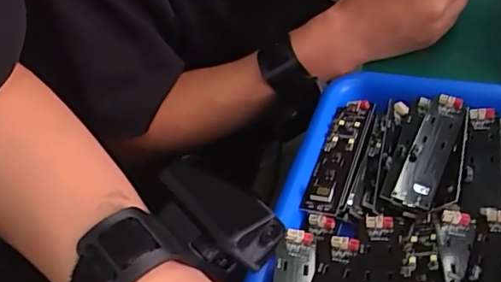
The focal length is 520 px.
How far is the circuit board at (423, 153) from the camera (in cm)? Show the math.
Endpoints: (451, 96), (408, 208)
Physical size: about 7.7 cm
Size in the image = sqrt((451 - 408)^2 + (208 - 96)^2) = 120 px
Distance from the camera = focal length * physical size / size in the image = 520 * 7.7 / 120 = 33.4 cm
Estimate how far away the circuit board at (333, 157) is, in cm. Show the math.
Endpoints: (361, 100), (319, 213)
Physical size: about 7.9 cm
Size in the image = sqrt((361 - 319)^2 + (213 - 100)^2) = 121 px
Distance from the camera = focal length * physical size / size in the image = 520 * 7.9 / 121 = 34.0 cm
